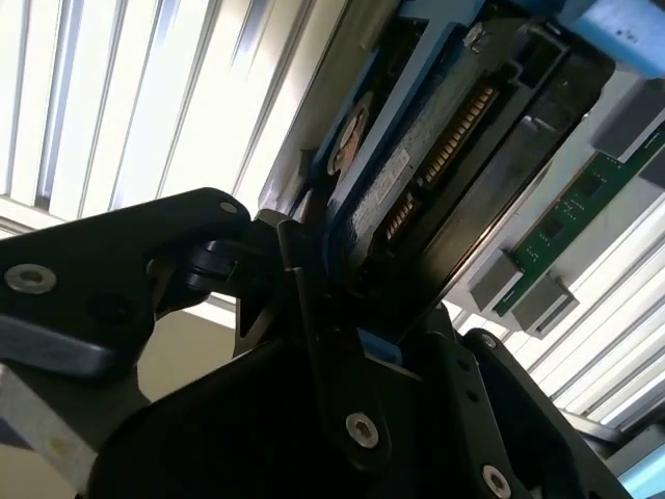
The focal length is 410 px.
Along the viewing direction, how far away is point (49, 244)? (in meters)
Relative to the camera, point (49, 244) sits at a depth of 0.070 m.
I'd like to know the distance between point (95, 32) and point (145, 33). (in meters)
The actual distance between point (95, 32) and point (145, 33) is close to 0.025 m.
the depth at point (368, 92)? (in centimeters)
From the lens, point (368, 92) is about 15.8 cm away.
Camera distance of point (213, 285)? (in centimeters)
Seen from the camera, point (213, 285) lies at a depth of 9.8 cm.
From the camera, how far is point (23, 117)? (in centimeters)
The distance from the camera to point (23, 117) is 21.9 cm.
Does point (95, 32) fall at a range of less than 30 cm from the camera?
yes
